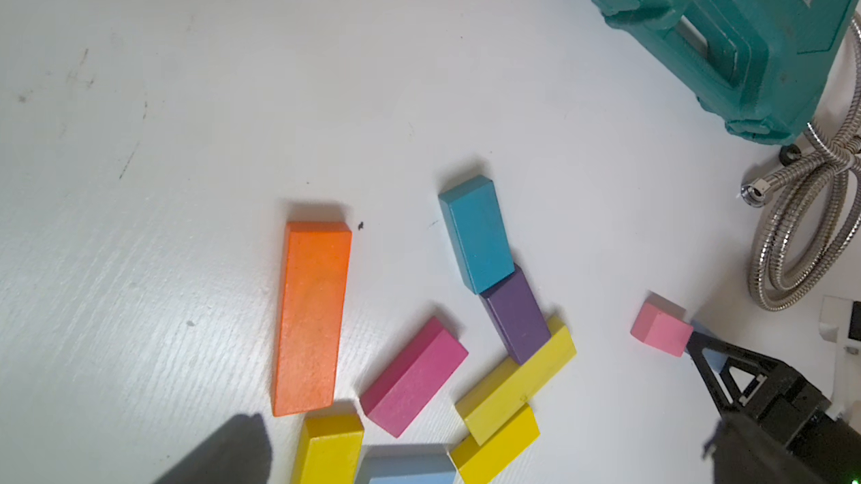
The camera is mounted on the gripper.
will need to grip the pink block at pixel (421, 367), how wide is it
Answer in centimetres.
3.2 centimetres

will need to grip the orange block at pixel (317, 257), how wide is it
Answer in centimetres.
2.8 centimetres

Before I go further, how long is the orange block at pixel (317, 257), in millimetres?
92 millimetres

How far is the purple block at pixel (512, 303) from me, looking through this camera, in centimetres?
28.8 centimetres

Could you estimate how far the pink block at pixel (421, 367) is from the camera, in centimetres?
26.1 centimetres

